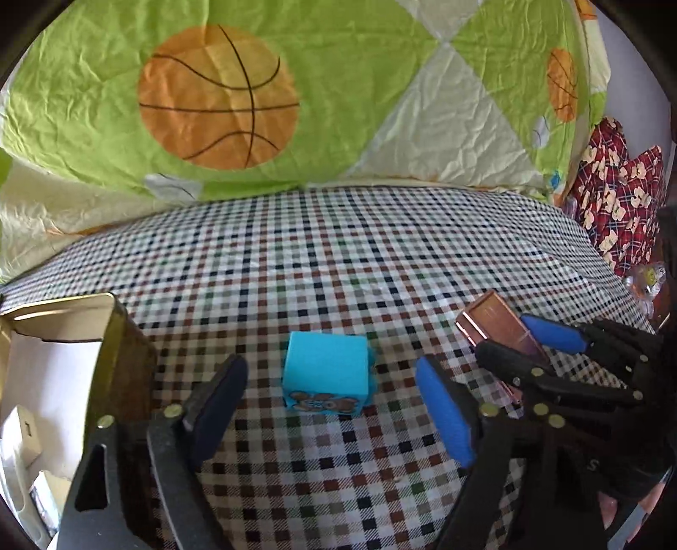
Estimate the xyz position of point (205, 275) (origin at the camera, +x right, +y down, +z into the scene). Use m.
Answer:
(-0.102, -0.012, 0.192)

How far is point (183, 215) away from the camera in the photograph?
253mm

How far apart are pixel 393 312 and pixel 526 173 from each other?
39.9 cm

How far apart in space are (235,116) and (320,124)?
8.4cm

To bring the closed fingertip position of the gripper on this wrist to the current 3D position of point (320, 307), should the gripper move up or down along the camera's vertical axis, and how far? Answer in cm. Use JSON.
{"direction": "up", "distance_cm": 2.3}

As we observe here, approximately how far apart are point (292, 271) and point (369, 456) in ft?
0.464

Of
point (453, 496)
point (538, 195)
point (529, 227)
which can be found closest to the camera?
point (453, 496)

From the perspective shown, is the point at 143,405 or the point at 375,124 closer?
the point at 143,405

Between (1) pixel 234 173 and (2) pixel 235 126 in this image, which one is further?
(1) pixel 234 173

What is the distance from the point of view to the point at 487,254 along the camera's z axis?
22.9cm

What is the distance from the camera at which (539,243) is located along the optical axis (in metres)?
0.257

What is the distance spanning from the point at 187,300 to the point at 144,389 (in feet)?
0.264

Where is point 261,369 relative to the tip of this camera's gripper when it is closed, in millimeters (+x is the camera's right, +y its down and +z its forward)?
(-40, 12, 10)

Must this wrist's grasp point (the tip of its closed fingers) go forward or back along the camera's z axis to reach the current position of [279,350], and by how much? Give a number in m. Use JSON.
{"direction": "forward", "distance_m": 0.020}

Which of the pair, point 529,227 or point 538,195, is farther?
point 538,195

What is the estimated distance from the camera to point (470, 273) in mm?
207

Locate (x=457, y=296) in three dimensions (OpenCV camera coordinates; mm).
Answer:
(99, 5, 185)

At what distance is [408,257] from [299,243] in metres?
0.096

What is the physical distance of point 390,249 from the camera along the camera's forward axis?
223 millimetres

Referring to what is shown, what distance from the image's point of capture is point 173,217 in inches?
9.88

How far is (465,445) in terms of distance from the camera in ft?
0.196

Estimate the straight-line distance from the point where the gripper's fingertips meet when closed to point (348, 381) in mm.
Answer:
25

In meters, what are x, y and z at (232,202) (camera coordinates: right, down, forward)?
(-0.114, -0.100, 0.271)

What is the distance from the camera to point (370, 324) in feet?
0.547

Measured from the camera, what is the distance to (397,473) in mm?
101

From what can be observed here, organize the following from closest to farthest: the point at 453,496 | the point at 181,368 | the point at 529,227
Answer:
the point at 453,496, the point at 181,368, the point at 529,227

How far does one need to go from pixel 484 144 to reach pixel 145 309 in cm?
43.6
